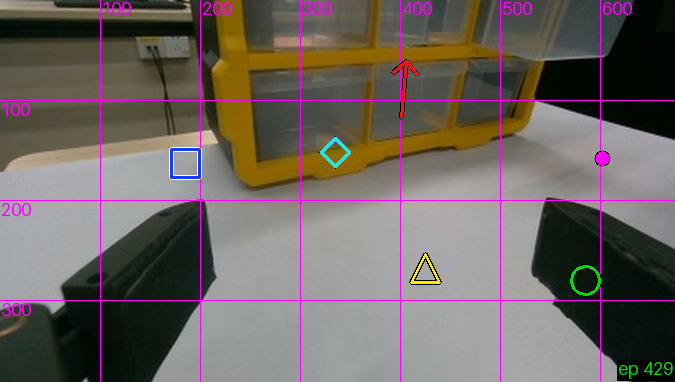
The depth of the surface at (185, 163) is 36.9 cm.
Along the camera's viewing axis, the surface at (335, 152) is 34.8 cm out.
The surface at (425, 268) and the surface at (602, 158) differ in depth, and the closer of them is the surface at (425, 268).
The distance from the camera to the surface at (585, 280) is 7.6 cm.
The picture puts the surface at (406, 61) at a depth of 33.7 cm.
